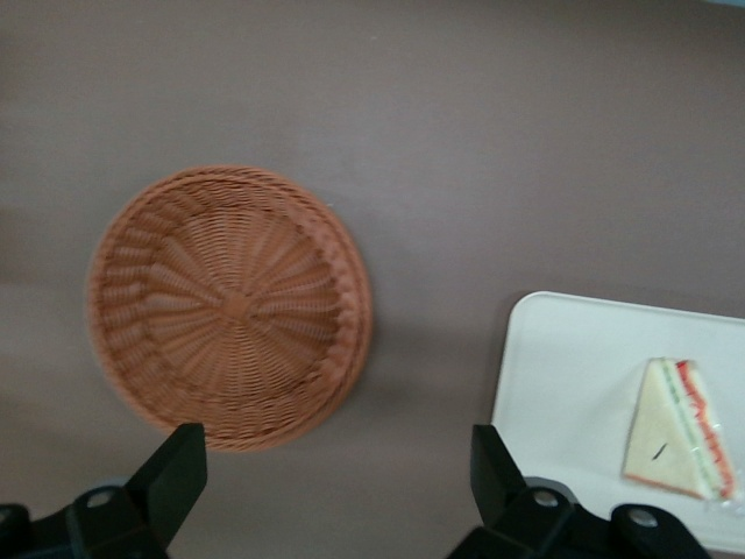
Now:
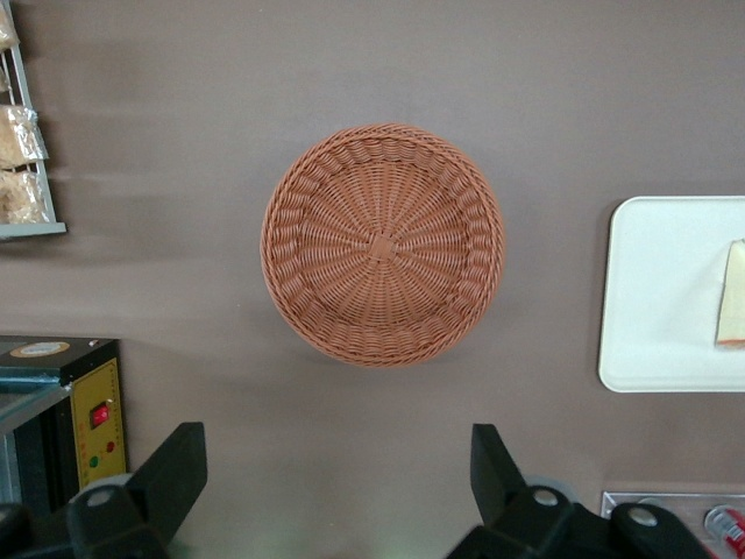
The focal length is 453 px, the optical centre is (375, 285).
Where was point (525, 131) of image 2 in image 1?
[422, 197]
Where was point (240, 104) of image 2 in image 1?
[103, 121]
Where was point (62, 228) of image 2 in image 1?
out of view
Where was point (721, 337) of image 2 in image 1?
[628, 469]
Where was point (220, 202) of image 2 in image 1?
[66, 226]
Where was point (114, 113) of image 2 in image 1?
out of view
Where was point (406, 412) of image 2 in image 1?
[250, 503]
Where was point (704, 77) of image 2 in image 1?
[630, 167]
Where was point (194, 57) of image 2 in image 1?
[58, 61]
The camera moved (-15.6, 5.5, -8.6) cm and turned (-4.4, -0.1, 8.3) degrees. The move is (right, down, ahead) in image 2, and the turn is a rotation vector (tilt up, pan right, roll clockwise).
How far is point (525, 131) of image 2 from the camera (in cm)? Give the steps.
Same point in image 1: (422, 197)
Lens distortion: small
With the camera's turn undone = (422, 197) rotated by (4.4, 0.1, -8.3) degrees = (408, 154)
Shift in x = 408 - 525 = -117 px
Pixels from centre = 408 - 375 = 33 px
Depth = (focal length * move right - pixels from centre * move ahead) / shift = (453 * (-15.6) - 33 * (-8.6)) / (-117) = (-7066.8 - (-283.8)) / (-117) = -6783 / (-117) = 58.0 cm
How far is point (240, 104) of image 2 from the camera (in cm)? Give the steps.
Same point in image 1: (103, 121)
Lens distortion: small
With the camera's turn undone = (103, 121) rotated by (4.4, 0.1, -8.3) degrees = (73, 123)
Shift in x = 73 - 240 = -167 px
Pixels from centre = 73 - 375 = -302 px
Depth = (focal length * move right - pixels from centre * move ahead) / shift = (453 * (-15.6) - (-302) * (-8.6)) / (-167) = (-7066.8 - 2597.2) / (-167) = -9664 / (-167) = 57.9 cm
